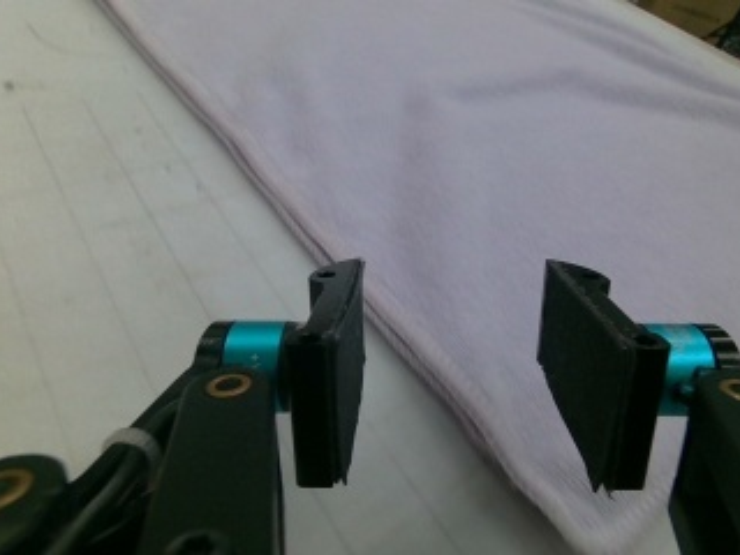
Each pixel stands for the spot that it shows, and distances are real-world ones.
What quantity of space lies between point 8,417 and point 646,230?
0.744 ft

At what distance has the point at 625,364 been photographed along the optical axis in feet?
0.22

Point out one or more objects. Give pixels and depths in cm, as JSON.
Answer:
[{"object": "towel", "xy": [560, 139], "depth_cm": 25.0}]

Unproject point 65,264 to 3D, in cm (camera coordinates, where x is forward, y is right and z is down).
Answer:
(14.6, -8.5, -0.4)

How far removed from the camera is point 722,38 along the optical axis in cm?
226.6

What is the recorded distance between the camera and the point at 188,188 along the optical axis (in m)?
0.18

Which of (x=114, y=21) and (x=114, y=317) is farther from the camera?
(x=114, y=21)

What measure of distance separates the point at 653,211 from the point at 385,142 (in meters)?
0.13

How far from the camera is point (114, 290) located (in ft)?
0.47

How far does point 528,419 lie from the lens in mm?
136

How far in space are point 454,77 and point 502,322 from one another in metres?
0.17

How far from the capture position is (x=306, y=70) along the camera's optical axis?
25.0 cm

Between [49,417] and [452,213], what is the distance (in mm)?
140

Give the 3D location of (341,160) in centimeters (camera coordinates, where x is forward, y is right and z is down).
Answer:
(20.3, -1.1, -4.7)

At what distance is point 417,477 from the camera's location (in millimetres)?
121

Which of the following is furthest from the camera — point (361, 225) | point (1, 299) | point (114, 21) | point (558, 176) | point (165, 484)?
point (114, 21)

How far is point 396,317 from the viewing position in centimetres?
15.2

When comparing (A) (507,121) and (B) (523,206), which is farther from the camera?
(A) (507,121)
